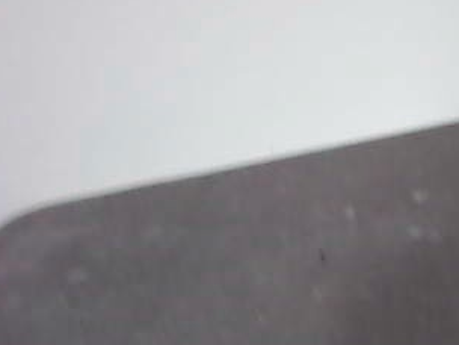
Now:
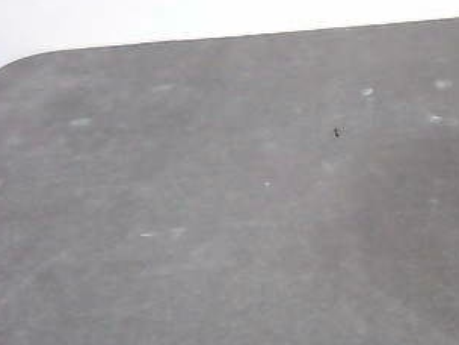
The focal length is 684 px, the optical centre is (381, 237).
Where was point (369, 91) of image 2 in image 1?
[350, 211]
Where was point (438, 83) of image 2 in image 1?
[415, 196]
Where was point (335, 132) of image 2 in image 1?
[322, 256]
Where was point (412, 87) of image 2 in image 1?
[391, 202]
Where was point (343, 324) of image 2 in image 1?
out of view
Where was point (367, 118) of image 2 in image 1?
[351, 239]
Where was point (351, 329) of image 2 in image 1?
out of view
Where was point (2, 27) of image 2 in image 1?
out of view
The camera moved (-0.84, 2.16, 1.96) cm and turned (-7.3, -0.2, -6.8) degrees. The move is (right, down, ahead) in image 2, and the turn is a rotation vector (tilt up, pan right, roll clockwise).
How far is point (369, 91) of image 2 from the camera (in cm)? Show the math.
Match in image 1: (350, 211)
Lens distortion: small
Corrected for the turn = (350, 211) rotated by (7.3, 0.2, 6.8) degrees = (361, 120)
Parallax in y = 120 - 91 = 29 px
Pixels from centre = 120 - 237 = -117 px
Depth = (focal length * move down - pixels from centre * move ahead) / parallax = (684 * 2.16 - (-117) * 1.96) / 29 = (1477.44 - (-229.32)) / 29 = 1706.76 / 29 = 58.9 cm
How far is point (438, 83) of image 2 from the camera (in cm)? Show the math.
Match in image 1: (415, 196)
Lens distortion: small
Corrected for the turn = (415, 196) rotated by (7.3, 0.2, 6.8) degrees = (428, 112)
Parallax in y = 112 - 83 = 29 px
Pixels from centre = 112 - 237 = -125 px
Depth = (focal length * move down - pixels from centre * move ahead) / parallax = (684 * 2.16 - (-125) * 1.96) / 29 = (1477.44 - (-245)) / 29 = 1722.44 / 29 = 59.4 cm
